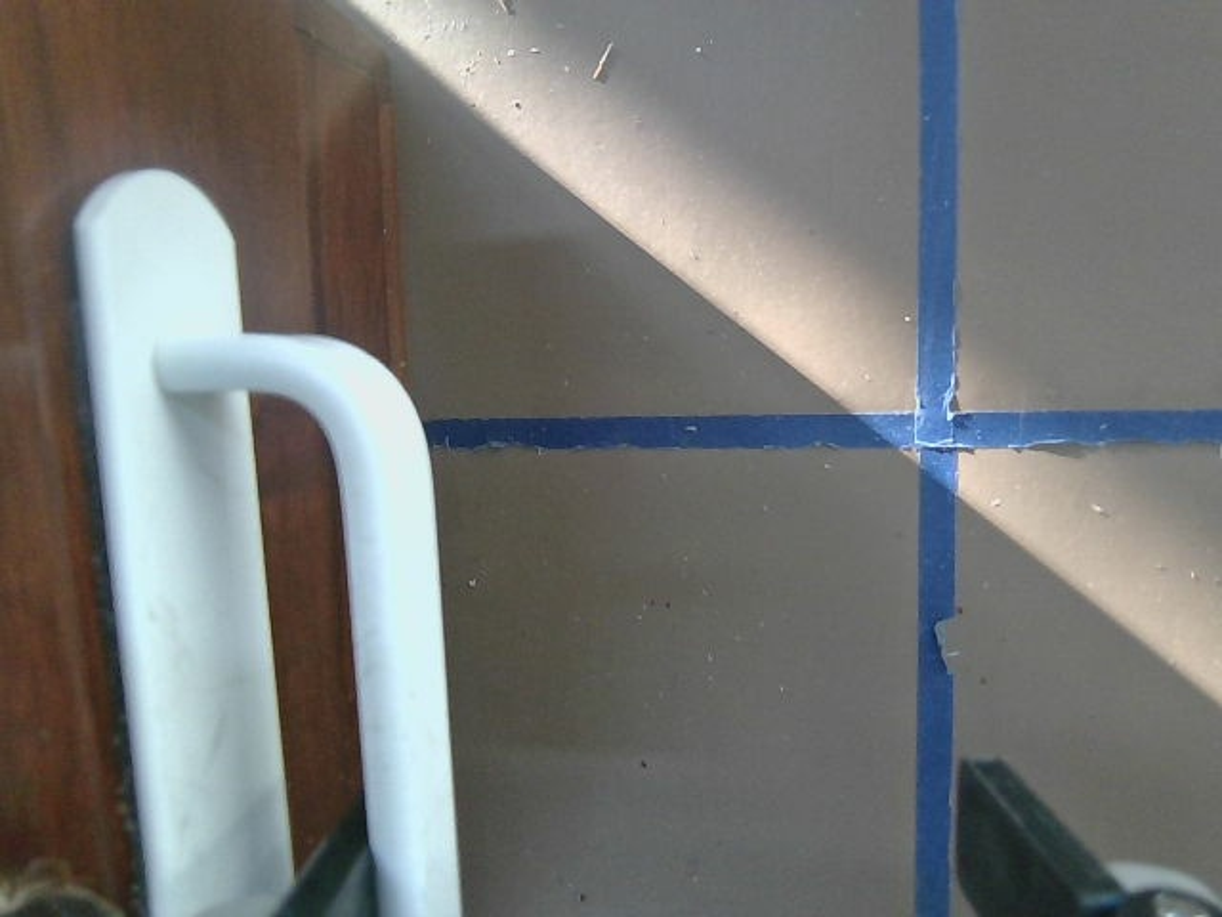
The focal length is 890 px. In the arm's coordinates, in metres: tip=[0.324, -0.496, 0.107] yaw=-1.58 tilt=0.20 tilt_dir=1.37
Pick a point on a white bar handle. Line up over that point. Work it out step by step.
White bar handle: pixel (390, 631)
Where the gripper would land: (729, 630)
Error right in the image: about -0.030 m
Error up in the image: about 0.040 m
Image right, in the arm's axes = (cos(yaw), sin(yaw)) = (cos(-1.58), sin(-1.58)) = (-0.009, -1.000)
Image up, in the arm's axes = (-sin(yaw), cos(yaw)) = (1.000, -0.009)
Move = error right * image right + error up * image up = -0.030 * (-0.009, -1.000) + 0.040 * (1.000, -0.009) = (0.040, 0.030) m
New position = tip + move = (0.324, -0.496) + (0.040, 0.030) = (0.364, -0.466) m
Length of the move = sqrt(0.040^2 + 0.030^2) = 0.050 m
Lined up already (within 0.02 m)? 0.050 >= 0.02, so no
